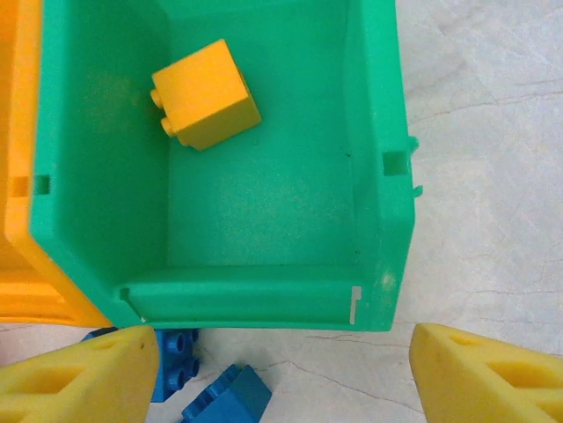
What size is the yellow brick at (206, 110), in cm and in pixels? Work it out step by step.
Physical size ~ 4.2 cm
Edges: (182, 59), (221, 140)
Size in the image = sqrt((221 - 182)**2 + (140 - 59)**2) = 90 px
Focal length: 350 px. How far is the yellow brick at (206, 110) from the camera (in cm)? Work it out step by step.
Depth = focal length * physical size / size in the image = 350 * 4.2 / 90 = 16.3 cm
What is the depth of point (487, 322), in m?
0.16
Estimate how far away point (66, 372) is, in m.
0.07
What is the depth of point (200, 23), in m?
0.20
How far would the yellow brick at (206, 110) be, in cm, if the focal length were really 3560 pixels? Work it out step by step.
Depth = focal length * physical size / size in the image = 3560 * 4.2 / 90 = 166.1 cm
